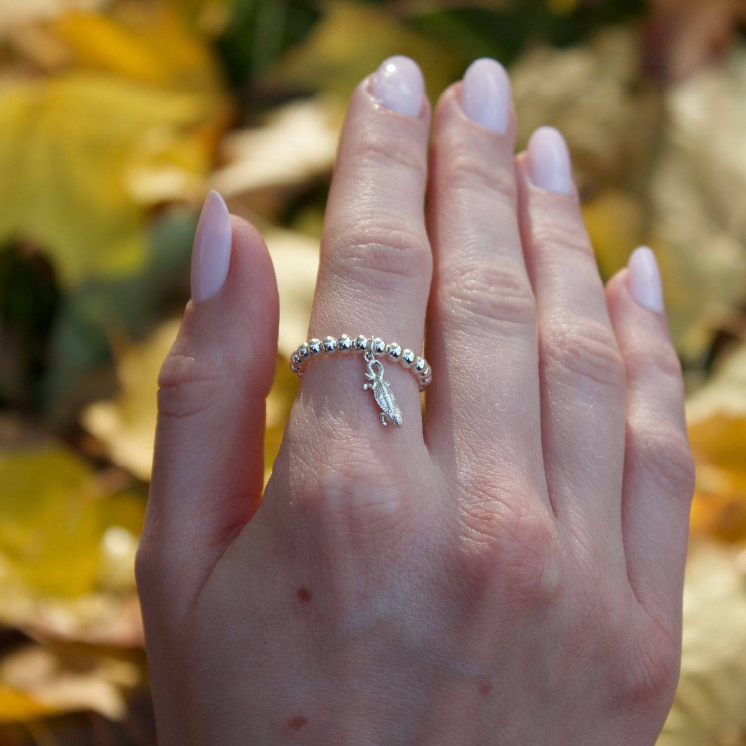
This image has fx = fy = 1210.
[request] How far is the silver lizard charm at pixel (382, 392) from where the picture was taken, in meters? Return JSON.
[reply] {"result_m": 0.202}
